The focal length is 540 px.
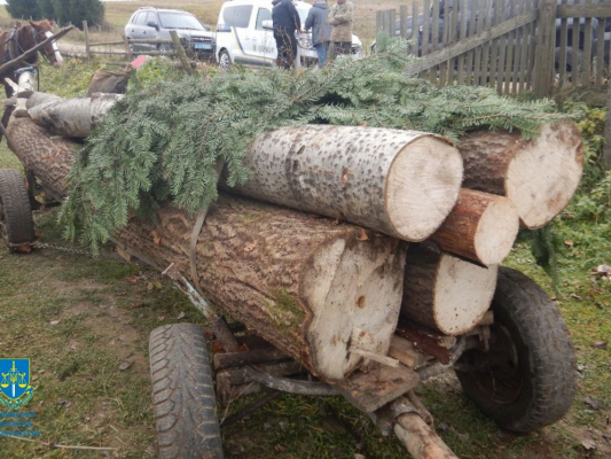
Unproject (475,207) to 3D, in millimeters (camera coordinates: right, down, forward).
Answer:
(669, -88, 2140)

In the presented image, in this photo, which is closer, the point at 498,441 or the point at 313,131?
the point at 313,131

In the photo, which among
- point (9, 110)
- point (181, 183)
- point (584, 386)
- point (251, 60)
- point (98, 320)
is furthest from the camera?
point (251, 60)

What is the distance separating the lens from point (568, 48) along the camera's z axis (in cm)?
657

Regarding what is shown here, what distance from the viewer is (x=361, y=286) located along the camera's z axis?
7.59 feet

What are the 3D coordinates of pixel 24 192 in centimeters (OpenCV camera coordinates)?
(-270, -36, 523)

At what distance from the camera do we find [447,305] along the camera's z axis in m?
2.57

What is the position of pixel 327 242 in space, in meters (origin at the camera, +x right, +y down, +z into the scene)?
(0.09, 0.05, 2.16)

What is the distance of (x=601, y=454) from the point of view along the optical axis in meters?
2.98

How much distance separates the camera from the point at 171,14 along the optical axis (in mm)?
18249

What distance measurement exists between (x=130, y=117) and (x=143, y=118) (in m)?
0.19

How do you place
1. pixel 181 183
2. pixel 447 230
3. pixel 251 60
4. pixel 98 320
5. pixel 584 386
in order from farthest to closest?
pixel 251 60 > pixel 98 320 > pixel 584 386 > pixel 181 183 > pixel 447 230

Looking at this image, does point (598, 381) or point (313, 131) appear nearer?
point (313, 131)

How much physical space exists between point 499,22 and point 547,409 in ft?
17.8

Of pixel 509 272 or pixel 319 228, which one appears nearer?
pixel 319 228

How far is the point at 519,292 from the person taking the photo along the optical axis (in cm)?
283

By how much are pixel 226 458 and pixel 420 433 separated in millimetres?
1219

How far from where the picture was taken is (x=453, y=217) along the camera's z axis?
2201 millimetres

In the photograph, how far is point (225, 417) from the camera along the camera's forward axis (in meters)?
2.72

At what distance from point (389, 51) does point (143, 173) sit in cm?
163

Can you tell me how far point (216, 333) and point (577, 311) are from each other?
303 cm

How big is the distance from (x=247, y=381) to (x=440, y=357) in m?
0.93

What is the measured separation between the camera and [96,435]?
3.04m
